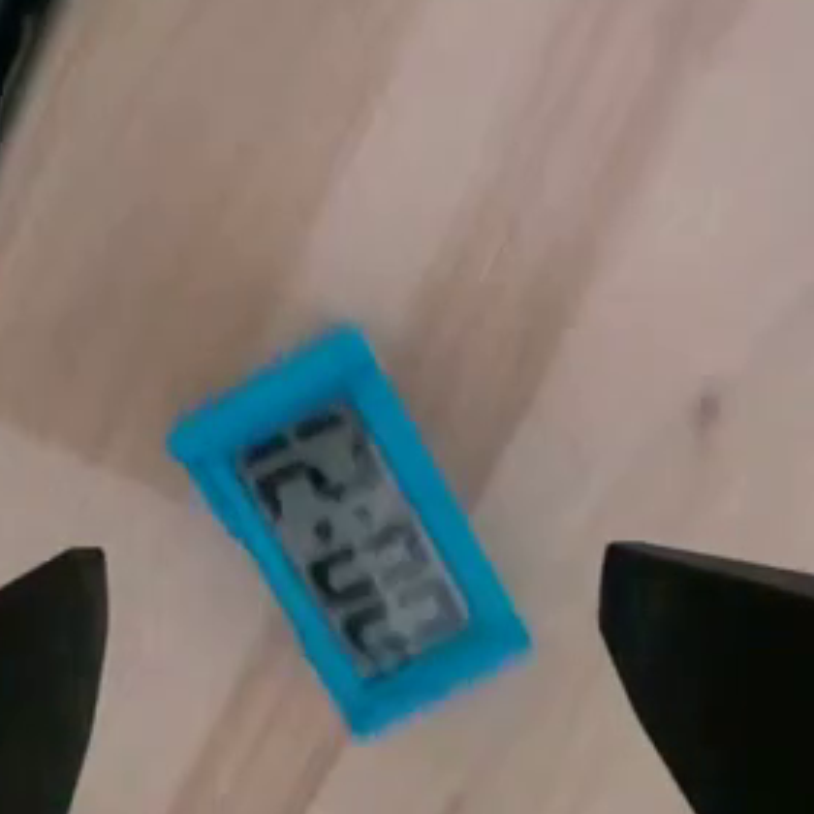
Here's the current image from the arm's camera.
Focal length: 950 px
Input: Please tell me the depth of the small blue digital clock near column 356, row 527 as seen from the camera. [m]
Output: 0.153 m
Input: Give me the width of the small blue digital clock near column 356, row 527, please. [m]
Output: 0.033 m
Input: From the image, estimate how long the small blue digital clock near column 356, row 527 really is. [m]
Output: 0.063 m
